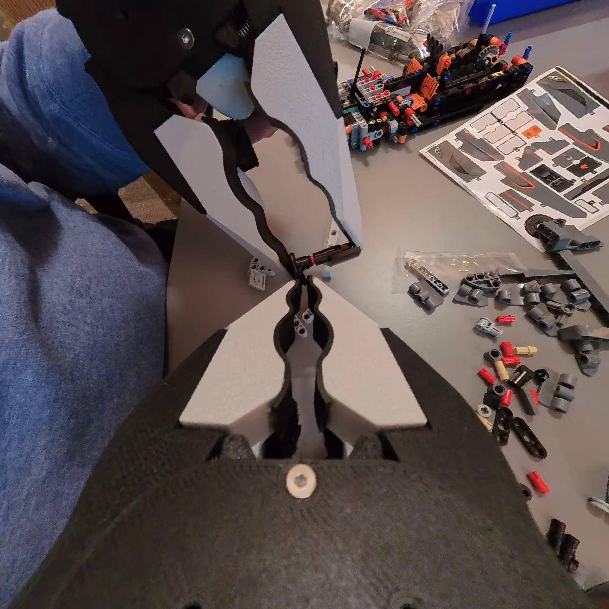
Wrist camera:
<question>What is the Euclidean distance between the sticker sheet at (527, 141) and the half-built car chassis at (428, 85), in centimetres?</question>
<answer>Best guess: 11.2 cm.</answer>
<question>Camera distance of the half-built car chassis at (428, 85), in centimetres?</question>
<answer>Its depth is about 26.3 cm.</answer>
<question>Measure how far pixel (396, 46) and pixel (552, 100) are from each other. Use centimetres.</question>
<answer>Looks like 19.6 cm.</answer>
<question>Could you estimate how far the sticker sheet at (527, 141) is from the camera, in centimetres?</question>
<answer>Depth: 24.5 cm.</answer>
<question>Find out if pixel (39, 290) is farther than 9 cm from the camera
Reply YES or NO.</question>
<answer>YES</answer>
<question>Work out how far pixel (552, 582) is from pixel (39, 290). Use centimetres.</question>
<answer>It comes to 24.3 cm.</answer>
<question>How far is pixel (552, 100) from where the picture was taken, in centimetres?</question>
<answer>Roughly 25.0 cm.</answer>
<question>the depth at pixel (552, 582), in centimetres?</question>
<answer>4.1 cm, roughly.</answer>
